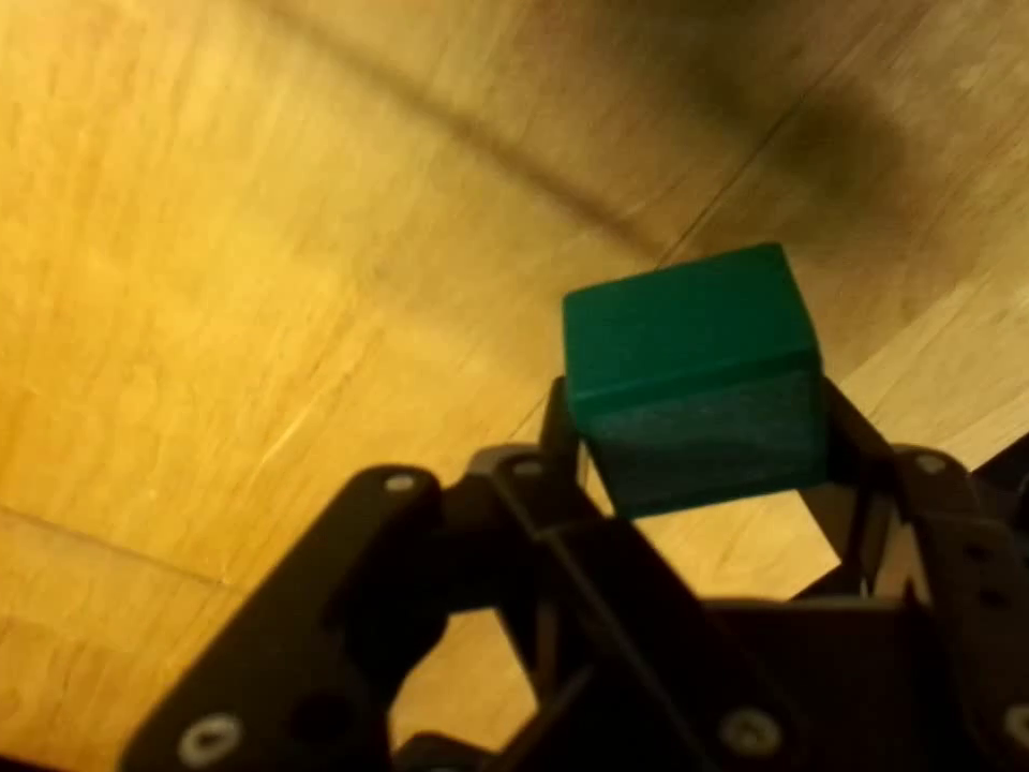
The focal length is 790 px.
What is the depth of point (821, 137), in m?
0.22
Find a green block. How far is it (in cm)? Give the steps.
Pixel: (691, 331)
Endpoints: (569, 406), (821, 359)
Apparent size = √((821 - 569)² + (406 - 359)²) = 256 px
Actual size ≈ 4.4 cm
Distance = focal length · actual size / apparent size = 790 · 4.4 / 256 = 13.6 cm
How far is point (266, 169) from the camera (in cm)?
22.7
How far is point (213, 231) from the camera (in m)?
0.24
